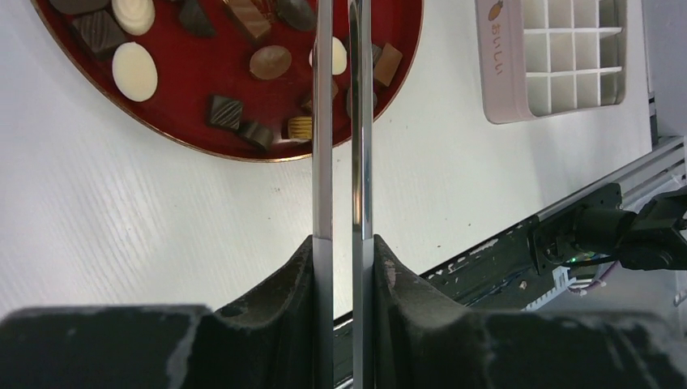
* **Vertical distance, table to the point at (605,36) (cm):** 4.3
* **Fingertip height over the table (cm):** 17.8
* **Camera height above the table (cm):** 31.2
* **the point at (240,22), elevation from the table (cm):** 1.6
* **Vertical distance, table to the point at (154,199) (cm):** 0.0
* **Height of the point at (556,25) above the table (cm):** 4.4
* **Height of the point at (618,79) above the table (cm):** 5.0
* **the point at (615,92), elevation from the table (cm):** 5.0
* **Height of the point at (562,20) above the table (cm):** 4.6
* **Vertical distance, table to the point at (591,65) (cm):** 4.8
